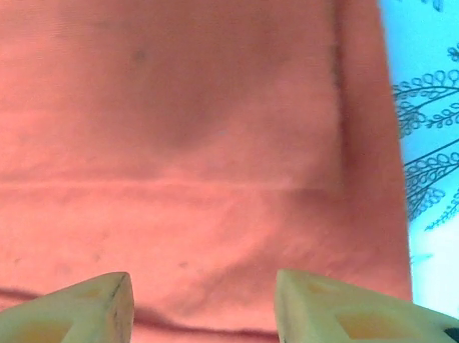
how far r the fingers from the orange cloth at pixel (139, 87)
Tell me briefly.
0.056m in a straight line.
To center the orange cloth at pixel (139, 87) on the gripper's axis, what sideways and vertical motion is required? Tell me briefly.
Move the gripper 0.018m left and 0.038m up.
